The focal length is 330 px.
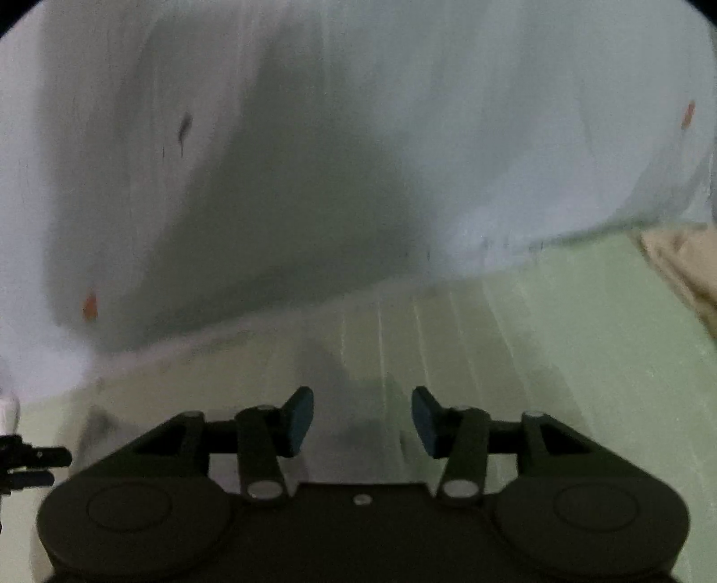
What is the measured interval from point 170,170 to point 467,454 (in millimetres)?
348

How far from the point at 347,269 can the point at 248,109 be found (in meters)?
0.192

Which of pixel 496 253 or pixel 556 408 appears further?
pixel 496 253

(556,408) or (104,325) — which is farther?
(104,325)

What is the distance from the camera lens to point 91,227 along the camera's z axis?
0.963ft

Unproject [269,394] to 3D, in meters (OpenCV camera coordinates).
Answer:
(-0.080, 0.066, 0.271)

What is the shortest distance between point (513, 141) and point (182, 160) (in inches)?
13.14

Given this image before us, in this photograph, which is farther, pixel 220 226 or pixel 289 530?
pixel 220 226

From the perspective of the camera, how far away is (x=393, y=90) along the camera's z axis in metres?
0.250

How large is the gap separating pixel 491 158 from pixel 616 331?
0.207 meters

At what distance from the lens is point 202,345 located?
13.92 inches

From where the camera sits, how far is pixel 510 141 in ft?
0.931

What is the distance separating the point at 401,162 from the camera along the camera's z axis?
301 millimetres

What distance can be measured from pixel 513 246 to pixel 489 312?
0.109m

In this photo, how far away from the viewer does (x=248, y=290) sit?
14.18 inches

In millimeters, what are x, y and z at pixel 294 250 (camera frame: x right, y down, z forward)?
(-73, -70, 344)

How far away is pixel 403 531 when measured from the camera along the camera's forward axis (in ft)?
0.153

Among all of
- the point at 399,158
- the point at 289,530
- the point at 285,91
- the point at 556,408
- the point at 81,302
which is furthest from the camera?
the point at 81,302

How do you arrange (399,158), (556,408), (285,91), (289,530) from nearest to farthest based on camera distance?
(289,530)
(556,408)
(285,91)
(399,158)

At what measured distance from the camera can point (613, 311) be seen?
23.4 centimetres

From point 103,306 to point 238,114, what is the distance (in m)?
0.331

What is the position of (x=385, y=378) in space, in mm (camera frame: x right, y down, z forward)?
(17, 48, 258)

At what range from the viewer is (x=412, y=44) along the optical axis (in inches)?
8.51
